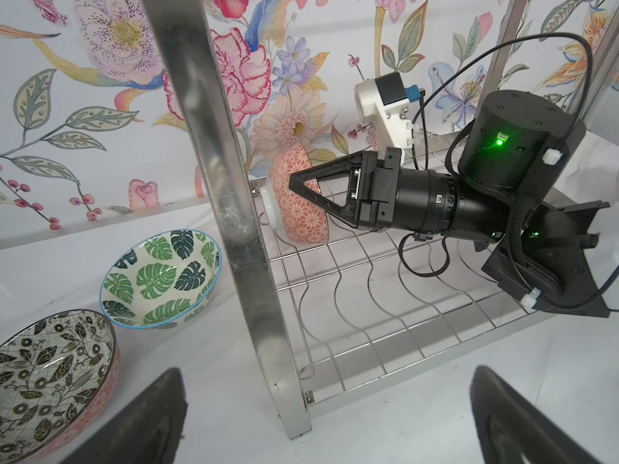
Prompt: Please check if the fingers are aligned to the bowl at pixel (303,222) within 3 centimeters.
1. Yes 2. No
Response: 2

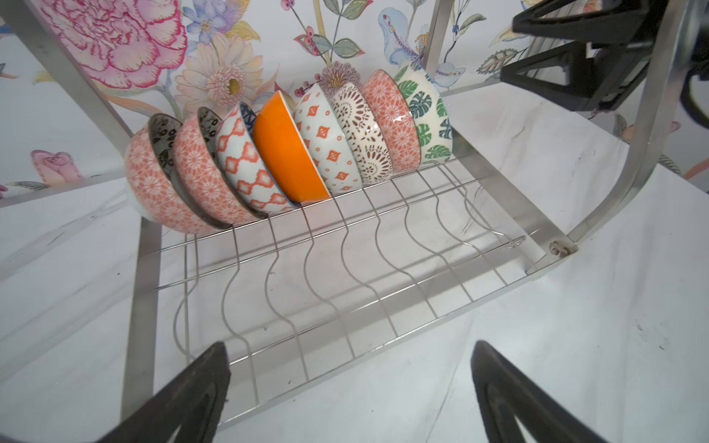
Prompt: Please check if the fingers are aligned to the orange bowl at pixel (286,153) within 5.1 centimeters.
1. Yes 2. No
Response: 2

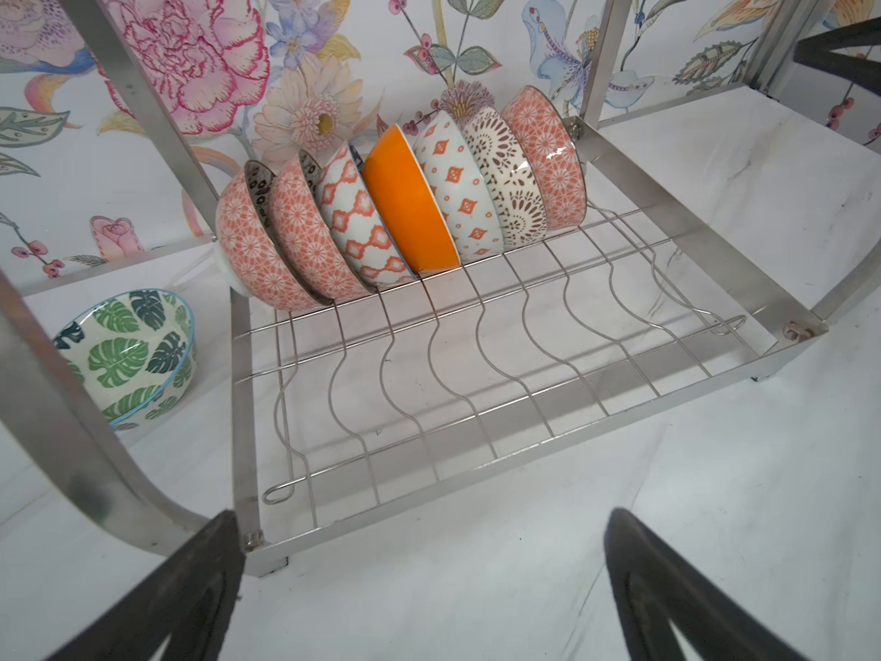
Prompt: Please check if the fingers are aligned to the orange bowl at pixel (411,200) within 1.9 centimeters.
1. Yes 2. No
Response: 2

